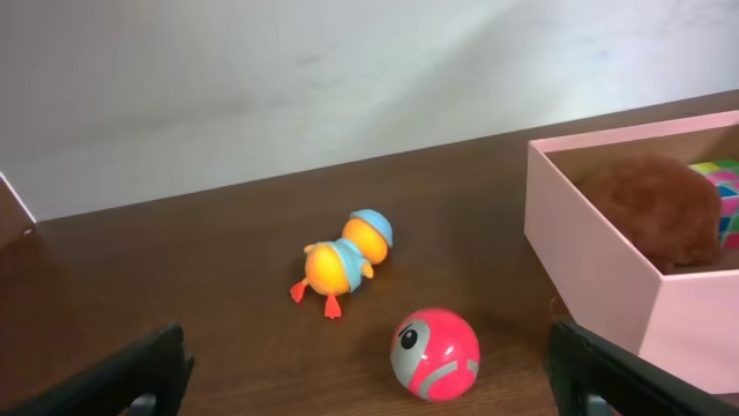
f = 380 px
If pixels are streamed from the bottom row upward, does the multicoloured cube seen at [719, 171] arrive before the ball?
No
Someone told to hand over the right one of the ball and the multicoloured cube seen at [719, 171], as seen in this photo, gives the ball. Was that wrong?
Yes
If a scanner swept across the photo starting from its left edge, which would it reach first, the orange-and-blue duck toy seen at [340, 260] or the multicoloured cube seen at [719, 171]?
The orange-and-blue duck toy
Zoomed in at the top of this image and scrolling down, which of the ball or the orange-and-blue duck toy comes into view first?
The orange-and-blue duck toy
